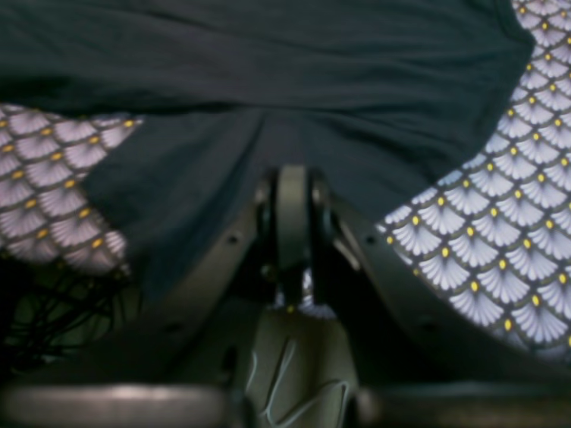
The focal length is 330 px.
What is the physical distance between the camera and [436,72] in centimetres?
28.4

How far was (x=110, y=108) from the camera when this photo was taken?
0.283m

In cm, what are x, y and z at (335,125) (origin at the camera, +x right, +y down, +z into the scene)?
(4.1, -7.2, 26.2)

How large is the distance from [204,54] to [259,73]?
0.181 ft

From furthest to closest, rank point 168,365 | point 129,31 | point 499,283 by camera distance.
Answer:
point 129,31 → point 499,283 → point 168,365

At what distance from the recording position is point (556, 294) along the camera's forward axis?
7.99 inches

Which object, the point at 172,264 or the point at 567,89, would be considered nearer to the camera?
the point at 172,264

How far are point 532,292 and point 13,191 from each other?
379mm

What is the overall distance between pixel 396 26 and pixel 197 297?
0.335 metres

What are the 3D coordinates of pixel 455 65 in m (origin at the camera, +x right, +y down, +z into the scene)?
(0.155, -0.136, 0.288)

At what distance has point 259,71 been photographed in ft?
0.941

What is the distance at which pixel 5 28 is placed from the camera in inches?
12.66

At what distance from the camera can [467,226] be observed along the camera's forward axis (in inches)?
8.85

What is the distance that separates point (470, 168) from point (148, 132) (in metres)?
0.258

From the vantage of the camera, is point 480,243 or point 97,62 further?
point 97,62

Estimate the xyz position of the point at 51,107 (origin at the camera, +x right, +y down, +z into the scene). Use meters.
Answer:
(-0.199, -0.091, 0.288)

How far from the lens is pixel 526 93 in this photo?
27.3 cm

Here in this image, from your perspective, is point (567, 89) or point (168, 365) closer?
point (168, 365)

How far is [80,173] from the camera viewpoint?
0.862 ft

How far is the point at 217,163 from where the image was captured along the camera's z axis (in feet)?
0.835

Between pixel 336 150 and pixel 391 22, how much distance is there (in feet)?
0.518

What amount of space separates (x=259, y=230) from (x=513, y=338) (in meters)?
0.196

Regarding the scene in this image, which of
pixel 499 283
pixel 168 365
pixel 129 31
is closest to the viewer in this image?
pixel 168 365
